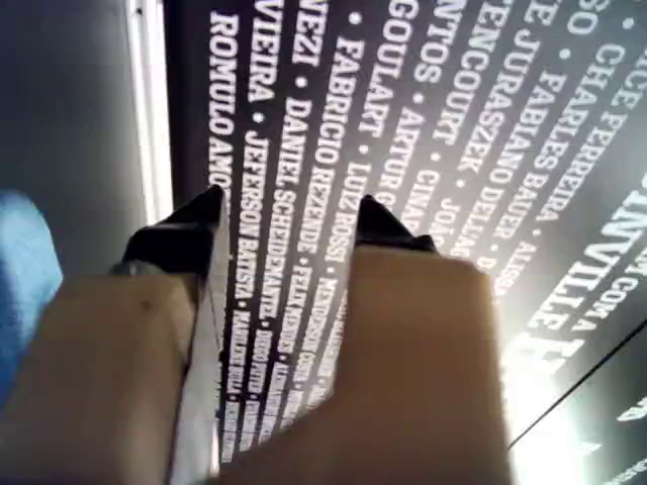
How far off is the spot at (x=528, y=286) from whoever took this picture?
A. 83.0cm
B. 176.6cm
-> A
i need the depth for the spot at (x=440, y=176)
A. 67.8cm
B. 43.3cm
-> A
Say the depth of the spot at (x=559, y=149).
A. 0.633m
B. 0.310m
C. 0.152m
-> A
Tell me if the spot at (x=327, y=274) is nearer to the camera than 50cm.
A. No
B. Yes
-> A
